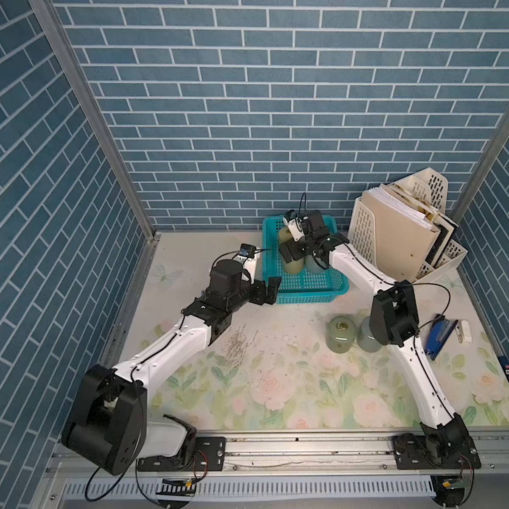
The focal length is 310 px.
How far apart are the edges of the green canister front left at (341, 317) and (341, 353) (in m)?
0.11
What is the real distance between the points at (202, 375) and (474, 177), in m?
1.08
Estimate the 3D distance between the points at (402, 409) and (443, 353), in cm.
22.1
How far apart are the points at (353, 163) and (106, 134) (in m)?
0.77
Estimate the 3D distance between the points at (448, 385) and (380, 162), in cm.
71.3
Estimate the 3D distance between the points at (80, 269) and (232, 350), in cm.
47.4
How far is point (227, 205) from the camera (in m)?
1.18
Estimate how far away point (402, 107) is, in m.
0.91
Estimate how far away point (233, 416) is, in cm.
81.2
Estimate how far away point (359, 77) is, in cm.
83.9
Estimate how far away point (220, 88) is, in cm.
86.1
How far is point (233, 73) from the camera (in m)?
0.83
